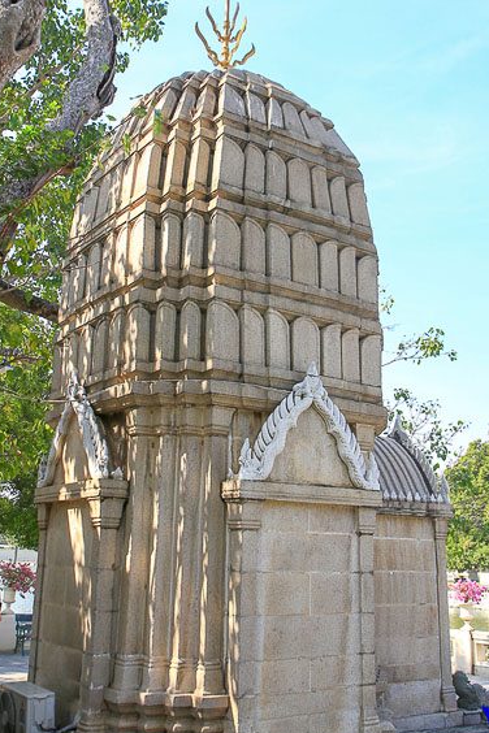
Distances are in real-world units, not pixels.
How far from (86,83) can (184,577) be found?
6.70 metres

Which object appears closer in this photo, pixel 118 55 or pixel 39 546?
pixel 39 546

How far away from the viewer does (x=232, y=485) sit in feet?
27.9

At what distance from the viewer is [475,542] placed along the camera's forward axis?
54562 millimetres

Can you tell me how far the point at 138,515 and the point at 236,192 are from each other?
153 inches

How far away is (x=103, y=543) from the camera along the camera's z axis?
888 cm

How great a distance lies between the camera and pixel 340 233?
34.7 feet

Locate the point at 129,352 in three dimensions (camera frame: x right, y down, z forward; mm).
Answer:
(-1316, -164, 9204)

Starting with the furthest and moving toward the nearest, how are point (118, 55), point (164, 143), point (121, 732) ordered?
point (118, 55)
point (164, 143)
point (121, 732)

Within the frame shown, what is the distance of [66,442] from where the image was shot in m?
10.2

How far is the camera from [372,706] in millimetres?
9139

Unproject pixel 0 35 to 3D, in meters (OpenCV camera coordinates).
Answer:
(-2.51, -3.40, 7.98)

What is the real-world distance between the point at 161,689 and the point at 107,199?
20.0 feet

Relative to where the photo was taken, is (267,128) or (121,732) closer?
(121,732)

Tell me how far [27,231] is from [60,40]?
951 centimetres

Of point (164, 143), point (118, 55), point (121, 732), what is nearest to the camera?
point (121, 732)

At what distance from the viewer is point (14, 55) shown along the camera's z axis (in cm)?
857

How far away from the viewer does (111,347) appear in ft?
31.7

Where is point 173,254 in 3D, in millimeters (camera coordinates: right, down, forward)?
(-836, -1331, 9394)

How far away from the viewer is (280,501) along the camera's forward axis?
880 cm

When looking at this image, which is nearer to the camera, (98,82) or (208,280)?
(208,280)

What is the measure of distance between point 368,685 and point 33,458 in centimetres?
736

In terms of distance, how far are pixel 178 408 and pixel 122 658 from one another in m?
2.59
